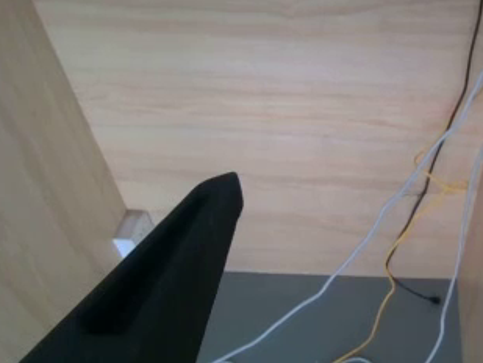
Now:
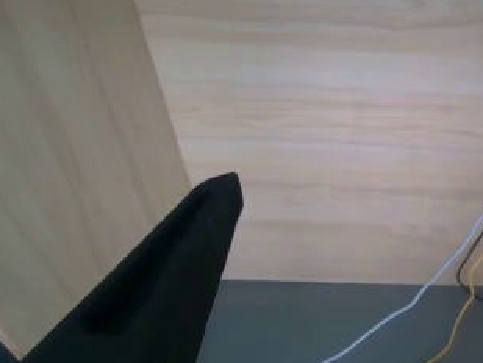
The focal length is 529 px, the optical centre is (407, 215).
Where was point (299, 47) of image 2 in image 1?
[195, 35]
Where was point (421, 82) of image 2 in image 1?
[321, 70]
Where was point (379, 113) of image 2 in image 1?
[284, 101]
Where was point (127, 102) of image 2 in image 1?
[17, 87]
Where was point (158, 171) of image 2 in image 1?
[63, 157]
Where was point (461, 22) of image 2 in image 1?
[352, 10]
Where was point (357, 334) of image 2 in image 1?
[283, 323]
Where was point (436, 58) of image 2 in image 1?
[332, 46]
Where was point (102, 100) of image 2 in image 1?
out of view
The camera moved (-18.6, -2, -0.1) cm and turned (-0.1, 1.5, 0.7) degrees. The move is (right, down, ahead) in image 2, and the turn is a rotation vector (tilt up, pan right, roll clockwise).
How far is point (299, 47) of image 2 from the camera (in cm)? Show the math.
In image 1: (195, 35)
Lens distortion: small
With the camera's turn undone = (195, 35) rotated by (0.1, -1.5, -0.7) degrees = (176, 35)
Disparity in x = 176 − 299 = -123 px
Pixels from centre = 176 − 407 = -231 px
Depth = (focal length × move right − pixels from centre × move ahead) / disparity = (529 × (-18.6) − (-231) × (-0.1)) / (-123) = (-9839.4 − 23.1) / (-123) = -9862.5 / (-123) = 80.2 cm
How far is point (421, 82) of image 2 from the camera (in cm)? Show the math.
In image 1: (321, 70)
Lens distortion: small
With the camera's turn undone = (321, 70) rotated by (0.1, -1.5, -0.7) degrees = (305, 69)
Disparity in x = 305 − 421 = -116 px
Pixels from centre = 305 − 407 = -102 px
Depth = (focal length × move right − pixels from centre × move ahead) / disparity = (529 × (-18.6) − (-102) × (-0.1)) / (-116) = (-9839.4 − 10.2) / (-116) = -9849.6 / (-116) = 84.9 cm
